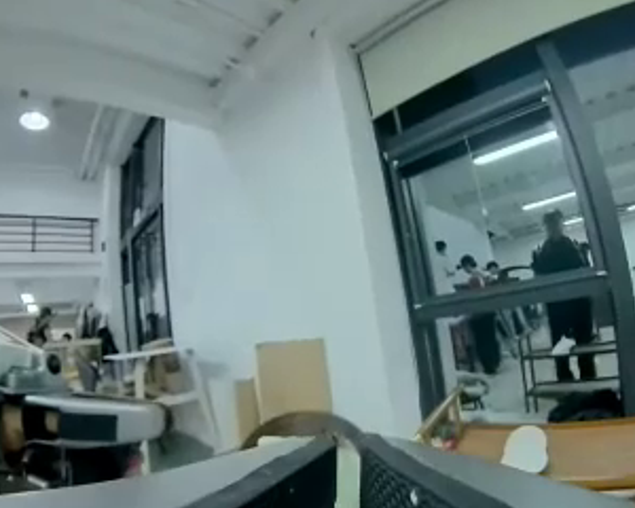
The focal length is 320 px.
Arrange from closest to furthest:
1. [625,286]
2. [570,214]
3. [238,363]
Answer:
[625,286], [570,214], [238,363]

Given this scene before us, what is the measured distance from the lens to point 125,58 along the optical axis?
75.33 inches

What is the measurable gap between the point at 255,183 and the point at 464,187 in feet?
4.048

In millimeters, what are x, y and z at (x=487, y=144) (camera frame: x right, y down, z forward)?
(792, -528, 1359)

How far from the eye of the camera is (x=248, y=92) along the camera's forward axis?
2.126 metres

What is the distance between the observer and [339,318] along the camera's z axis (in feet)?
4.755

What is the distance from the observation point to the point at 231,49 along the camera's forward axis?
2047mm

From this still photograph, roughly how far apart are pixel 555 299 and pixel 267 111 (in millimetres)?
1870

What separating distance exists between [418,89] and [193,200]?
199.0cm

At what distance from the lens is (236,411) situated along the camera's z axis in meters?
1.933

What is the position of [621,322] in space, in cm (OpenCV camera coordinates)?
(106.1, 22.3, 82.4)

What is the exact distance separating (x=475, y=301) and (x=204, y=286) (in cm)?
197.3

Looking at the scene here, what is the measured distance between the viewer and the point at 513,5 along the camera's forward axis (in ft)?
3.610

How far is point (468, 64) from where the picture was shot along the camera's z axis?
1.261m

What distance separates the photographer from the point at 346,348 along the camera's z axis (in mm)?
1412

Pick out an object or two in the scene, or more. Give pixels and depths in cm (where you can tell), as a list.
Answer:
- wooden rack [633,447]
- white slipper [528,451]: 59.8 cm

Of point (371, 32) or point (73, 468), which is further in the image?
point (371, 32)

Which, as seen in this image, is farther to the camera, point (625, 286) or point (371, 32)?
point (371, 32)
